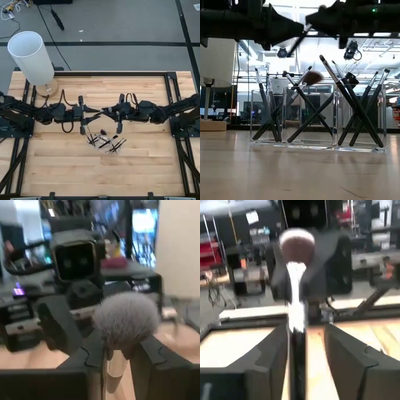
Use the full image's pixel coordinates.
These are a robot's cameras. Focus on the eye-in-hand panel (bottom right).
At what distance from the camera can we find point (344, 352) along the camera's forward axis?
0.244 ft

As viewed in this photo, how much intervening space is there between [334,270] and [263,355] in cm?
12.1

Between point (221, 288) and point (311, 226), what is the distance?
1897 millimetres

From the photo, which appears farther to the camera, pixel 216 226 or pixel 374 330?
pixel 216 226

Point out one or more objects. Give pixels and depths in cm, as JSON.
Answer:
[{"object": "black handle", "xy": [298, 347], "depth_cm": 10.0}]

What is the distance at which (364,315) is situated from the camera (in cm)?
58.5

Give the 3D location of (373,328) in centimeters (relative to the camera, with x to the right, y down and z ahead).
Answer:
(21.5, 8.3, 54.1)

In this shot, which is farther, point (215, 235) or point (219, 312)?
point (215, 235)

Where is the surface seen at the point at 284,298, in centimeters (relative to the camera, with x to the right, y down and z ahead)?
(-1.0, -0.1, 11.8)

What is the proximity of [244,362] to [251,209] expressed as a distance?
496.0cm

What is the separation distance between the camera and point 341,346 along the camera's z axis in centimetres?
7.7

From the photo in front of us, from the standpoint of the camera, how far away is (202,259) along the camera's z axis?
446.4cm

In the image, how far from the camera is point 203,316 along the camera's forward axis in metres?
2.820

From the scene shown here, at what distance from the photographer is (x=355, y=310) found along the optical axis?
0.598 metres

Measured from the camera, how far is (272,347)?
7.3 cm

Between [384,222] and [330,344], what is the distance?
417.2 centimetres

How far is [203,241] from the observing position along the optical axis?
4.393 m

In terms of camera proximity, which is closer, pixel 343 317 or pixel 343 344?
pixel 343 344
